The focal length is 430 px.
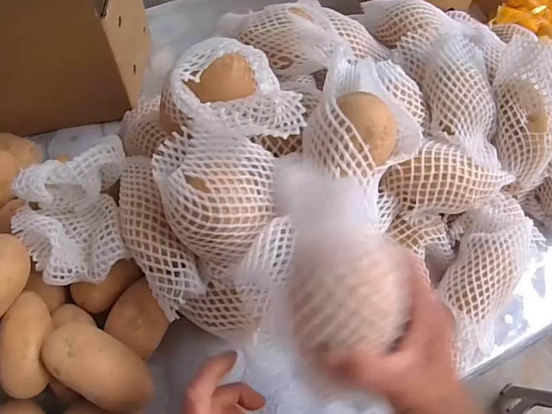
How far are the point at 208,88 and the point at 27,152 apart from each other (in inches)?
10.36

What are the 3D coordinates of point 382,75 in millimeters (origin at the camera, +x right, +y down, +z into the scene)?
(100, -133, 397)

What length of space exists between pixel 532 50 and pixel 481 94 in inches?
3.24

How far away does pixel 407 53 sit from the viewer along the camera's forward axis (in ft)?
1.473

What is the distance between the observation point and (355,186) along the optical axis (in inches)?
13.11

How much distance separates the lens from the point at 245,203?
34.6 centimetres

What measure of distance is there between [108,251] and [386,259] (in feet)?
0.837

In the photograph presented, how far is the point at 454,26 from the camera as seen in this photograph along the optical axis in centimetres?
48.1

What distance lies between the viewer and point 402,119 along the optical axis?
1.200 ft

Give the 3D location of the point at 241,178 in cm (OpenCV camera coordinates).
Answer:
(-2.8, -2.4, 35.1)

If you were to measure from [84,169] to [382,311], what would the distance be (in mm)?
268

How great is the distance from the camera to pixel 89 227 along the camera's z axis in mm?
387

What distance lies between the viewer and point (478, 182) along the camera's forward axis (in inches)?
14.89

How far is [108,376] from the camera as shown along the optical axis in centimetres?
29.7

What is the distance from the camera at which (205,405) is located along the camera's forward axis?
24.6cm

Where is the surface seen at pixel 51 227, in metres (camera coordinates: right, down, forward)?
(-0.200, 0.009, 0.341)
